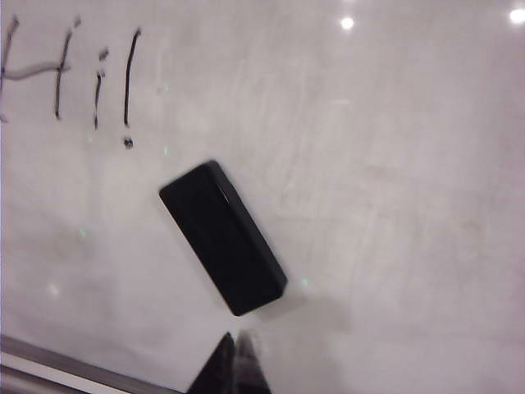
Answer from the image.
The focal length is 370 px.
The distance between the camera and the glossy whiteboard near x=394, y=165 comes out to 28.0 centimetres.
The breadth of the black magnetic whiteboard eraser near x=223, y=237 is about 5.3 centimetres.
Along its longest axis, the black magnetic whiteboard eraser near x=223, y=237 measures 12.2 centimetres.
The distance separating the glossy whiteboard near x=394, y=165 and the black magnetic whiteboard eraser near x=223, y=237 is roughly 14.2 centimetres.
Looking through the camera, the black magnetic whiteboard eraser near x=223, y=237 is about 29.5 centimetres away.
